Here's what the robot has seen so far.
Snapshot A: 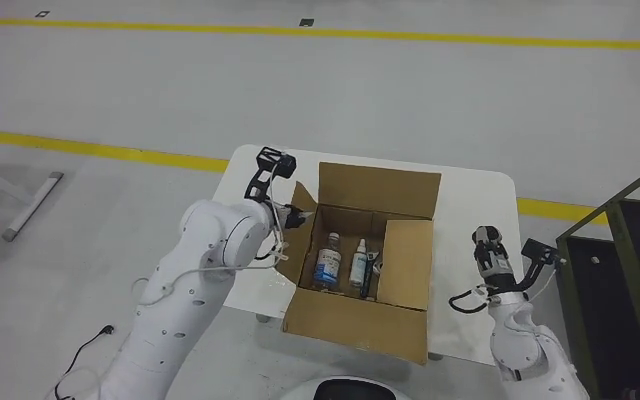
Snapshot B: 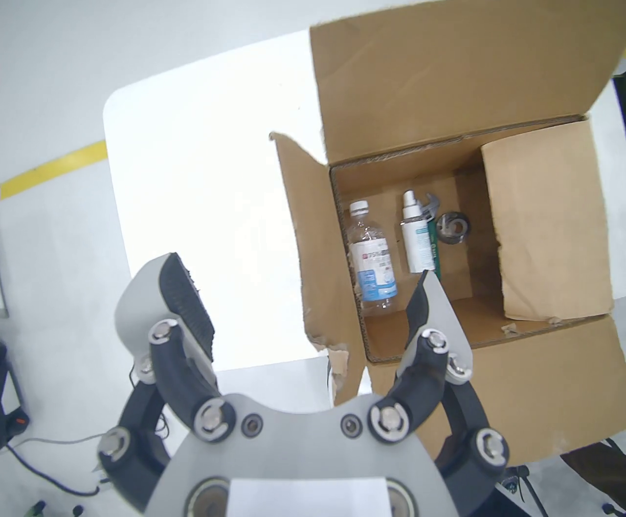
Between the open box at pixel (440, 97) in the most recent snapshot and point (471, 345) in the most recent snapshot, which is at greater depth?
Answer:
point (471, 345) in the most recent snapshot
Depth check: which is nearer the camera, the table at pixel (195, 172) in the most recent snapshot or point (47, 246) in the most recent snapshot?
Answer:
table at pixel (195, 172) in the most recent snapshot
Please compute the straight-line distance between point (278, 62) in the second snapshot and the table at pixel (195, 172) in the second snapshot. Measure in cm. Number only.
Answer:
25.1
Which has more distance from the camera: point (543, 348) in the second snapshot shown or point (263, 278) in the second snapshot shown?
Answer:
point (263, 278) in the second snapshot shown
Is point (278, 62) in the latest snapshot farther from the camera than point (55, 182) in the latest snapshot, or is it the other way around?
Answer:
point (55, 182) in the latest snapshot
